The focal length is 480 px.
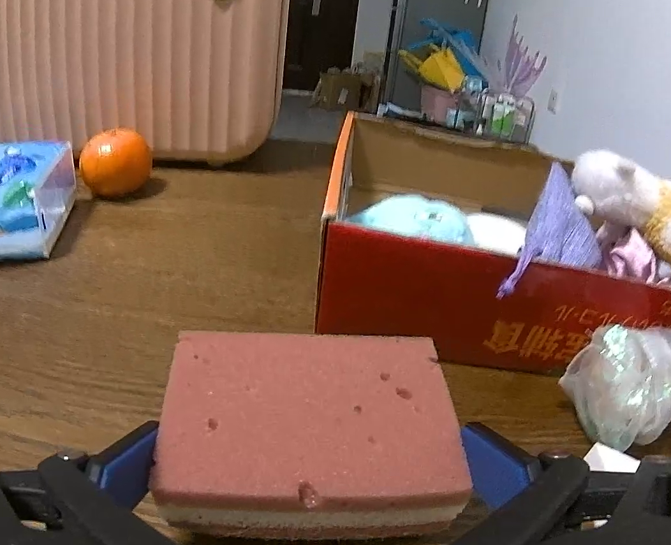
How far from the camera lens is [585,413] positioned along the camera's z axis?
19.8 centimetres

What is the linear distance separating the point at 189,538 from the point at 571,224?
26.6 centimetres

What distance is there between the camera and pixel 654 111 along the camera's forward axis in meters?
1.030

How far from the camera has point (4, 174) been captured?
10.45 inches

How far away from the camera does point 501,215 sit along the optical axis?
0.426m

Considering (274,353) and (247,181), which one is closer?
(274,353)

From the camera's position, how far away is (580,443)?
0.200 meters

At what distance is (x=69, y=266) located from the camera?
0.279 meters

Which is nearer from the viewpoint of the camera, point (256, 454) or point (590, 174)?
point (256, 454)

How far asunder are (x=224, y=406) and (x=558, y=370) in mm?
187

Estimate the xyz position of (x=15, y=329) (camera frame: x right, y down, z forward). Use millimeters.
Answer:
(-178, 29, 221)

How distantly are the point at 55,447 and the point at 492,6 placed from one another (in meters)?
2.981

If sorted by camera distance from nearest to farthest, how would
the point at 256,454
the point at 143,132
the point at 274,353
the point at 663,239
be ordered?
1. the point at 256,454
2. the point at 274,353
3. the point at 663,239
4. the point at 143,132

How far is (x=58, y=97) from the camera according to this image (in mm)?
383

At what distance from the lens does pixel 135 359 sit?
0.713 feet

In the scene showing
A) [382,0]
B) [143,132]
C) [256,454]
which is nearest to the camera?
[256,454]

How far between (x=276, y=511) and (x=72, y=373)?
0.460 ft

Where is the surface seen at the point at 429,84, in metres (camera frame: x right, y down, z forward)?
(0.536, -1.072, 2.530)

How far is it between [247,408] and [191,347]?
33 millimetres

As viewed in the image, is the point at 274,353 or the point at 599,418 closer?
the point at 274,353

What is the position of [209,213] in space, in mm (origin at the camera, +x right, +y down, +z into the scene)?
(-97, -46, 360)

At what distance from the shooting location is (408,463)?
5.10 inches

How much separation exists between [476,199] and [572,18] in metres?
1.597
